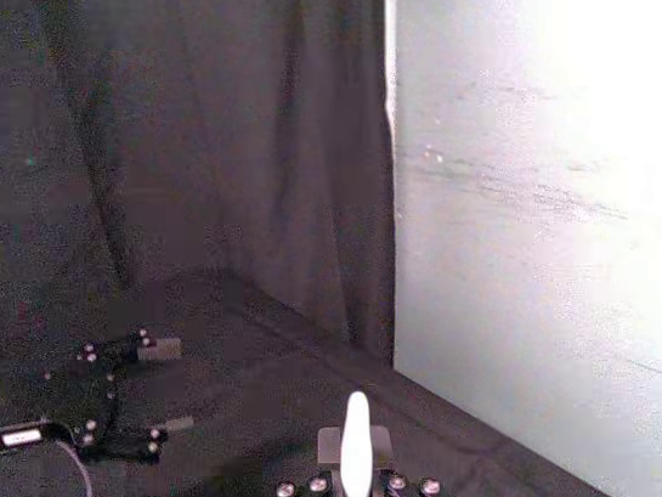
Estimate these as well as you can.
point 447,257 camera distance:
828 millimetres
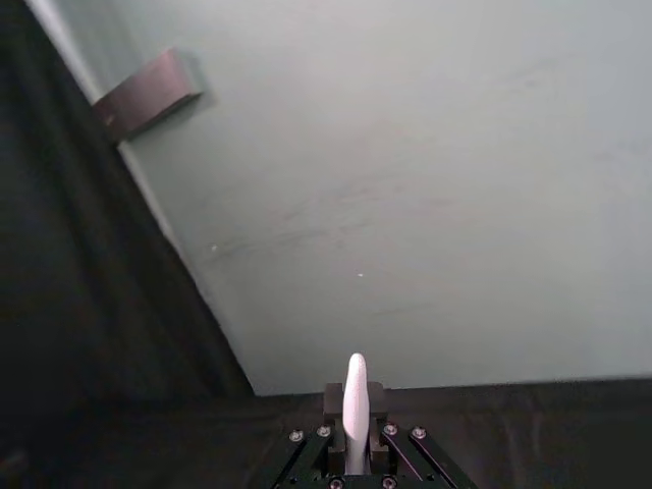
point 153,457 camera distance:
536 millimetres
